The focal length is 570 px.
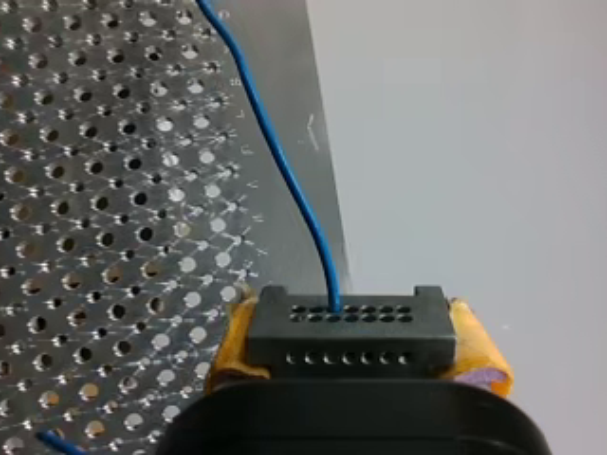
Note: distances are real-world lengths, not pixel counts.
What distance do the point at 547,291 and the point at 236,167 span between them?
0.221m

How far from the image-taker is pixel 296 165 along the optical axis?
0.340m

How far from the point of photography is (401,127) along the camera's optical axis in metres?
0.364

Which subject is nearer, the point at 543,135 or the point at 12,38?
the point at 12,38

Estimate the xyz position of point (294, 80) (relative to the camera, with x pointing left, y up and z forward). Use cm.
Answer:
(0.5, 8.7, 34.4)

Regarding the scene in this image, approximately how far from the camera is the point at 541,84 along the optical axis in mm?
385

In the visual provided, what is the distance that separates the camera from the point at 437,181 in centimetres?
36.5

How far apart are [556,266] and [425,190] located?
0.107 m

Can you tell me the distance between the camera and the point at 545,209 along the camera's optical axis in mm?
378

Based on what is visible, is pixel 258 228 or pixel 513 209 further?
pixel 513 209

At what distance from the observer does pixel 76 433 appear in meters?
0.309

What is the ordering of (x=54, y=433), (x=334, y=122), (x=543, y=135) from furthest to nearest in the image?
1. (x=543, y=135)
2. (x=334, y=122)
3. (x=54, y=433)

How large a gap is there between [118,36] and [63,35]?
0.028m

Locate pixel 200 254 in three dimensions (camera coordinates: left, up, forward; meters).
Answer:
(0.058, -0.016, 0.326)

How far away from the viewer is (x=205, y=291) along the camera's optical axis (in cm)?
32.5

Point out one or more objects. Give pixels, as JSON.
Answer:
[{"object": "connector", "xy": [351, 327]}]

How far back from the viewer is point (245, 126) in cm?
33.6

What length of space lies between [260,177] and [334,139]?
5.4 cm
